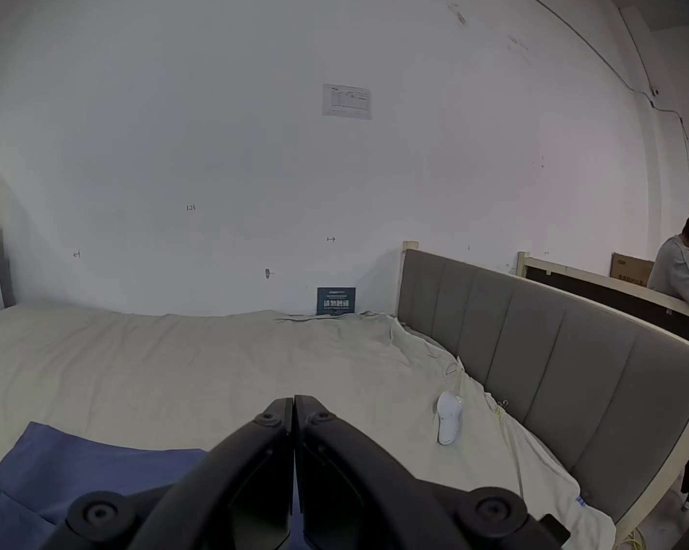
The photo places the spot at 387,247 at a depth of 128.0 cm.
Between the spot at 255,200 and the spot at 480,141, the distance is 121.0 cm.
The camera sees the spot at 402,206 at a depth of 125.9 cm.
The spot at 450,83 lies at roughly 119.5 cm from the camera.
